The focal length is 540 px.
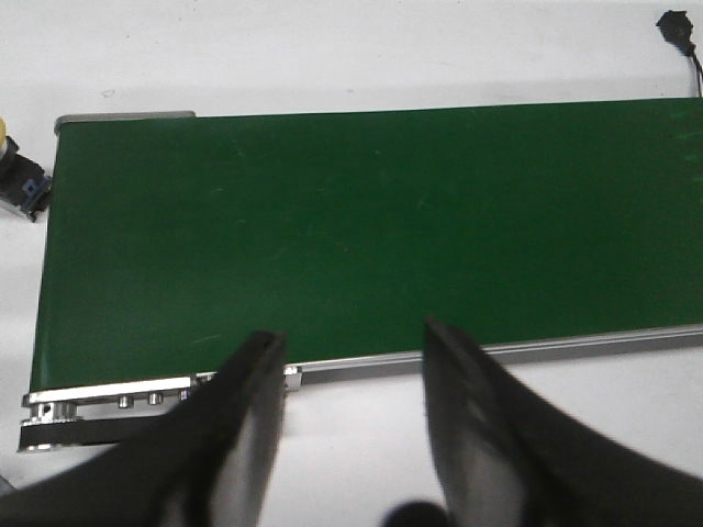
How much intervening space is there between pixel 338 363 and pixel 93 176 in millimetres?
169

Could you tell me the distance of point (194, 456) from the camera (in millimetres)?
70

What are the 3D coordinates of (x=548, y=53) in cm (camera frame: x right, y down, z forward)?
(16.3, -15.5, 45.2)

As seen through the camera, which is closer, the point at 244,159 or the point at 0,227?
the point at 244,159

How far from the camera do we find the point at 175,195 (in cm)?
29.9

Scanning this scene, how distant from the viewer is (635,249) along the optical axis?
0.310m

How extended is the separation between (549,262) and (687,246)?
0.084m

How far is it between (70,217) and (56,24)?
218 millimetres

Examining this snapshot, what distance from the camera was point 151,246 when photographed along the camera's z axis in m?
0.287

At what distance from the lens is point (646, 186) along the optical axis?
0.327 metres

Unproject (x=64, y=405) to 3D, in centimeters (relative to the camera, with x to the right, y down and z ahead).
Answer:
(-13.5, 7.8, 25.5)

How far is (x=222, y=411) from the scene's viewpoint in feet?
0.275

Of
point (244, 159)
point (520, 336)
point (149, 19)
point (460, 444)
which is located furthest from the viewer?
point (149, 19)

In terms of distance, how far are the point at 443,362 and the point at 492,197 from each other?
0.219 meters

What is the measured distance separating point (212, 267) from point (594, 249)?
21.3 cm

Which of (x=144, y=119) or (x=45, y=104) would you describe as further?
(x=45, y=104)

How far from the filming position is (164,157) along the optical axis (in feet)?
1.007

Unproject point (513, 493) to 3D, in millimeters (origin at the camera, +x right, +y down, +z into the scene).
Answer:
(23, 36, 76)

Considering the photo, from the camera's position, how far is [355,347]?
0.275 meters

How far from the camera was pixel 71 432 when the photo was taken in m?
0.250

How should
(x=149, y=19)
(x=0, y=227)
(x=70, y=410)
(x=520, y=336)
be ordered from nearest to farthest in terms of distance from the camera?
(x=70, y=410) < (x=520, y=336) < (x=0, y=227) < (x=149, y=19)

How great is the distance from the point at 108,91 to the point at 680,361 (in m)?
0.442

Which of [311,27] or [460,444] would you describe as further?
[311,27]
